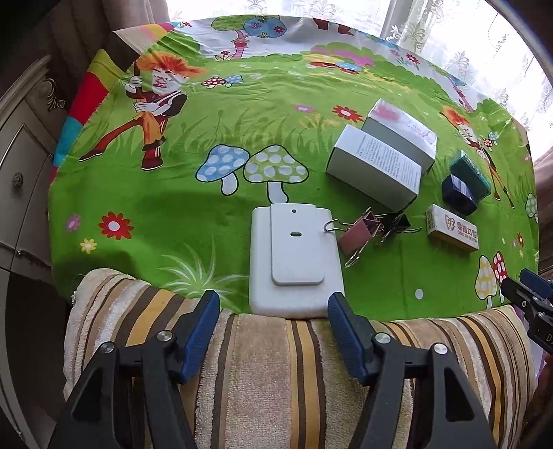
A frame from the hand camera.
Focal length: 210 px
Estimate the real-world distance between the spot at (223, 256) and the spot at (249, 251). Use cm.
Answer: 2.0 cm
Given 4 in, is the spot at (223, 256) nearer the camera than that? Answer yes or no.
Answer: no
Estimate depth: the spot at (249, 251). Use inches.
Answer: 6.3 in
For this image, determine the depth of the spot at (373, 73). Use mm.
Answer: 299 mm
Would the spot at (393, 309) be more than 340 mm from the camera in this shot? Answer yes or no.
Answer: no
